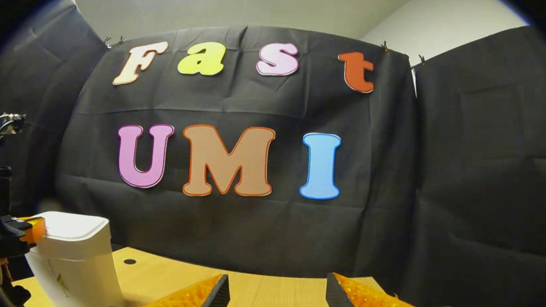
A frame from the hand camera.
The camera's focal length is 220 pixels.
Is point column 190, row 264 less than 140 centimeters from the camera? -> yep
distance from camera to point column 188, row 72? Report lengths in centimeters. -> 92.9 centimeters
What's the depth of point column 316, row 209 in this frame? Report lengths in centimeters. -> 85.1 centimeters
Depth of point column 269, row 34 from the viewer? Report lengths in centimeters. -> 107.2 centimeters
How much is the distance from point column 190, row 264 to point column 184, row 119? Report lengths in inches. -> 27.6 inches
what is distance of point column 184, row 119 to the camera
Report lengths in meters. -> 0.861 meters
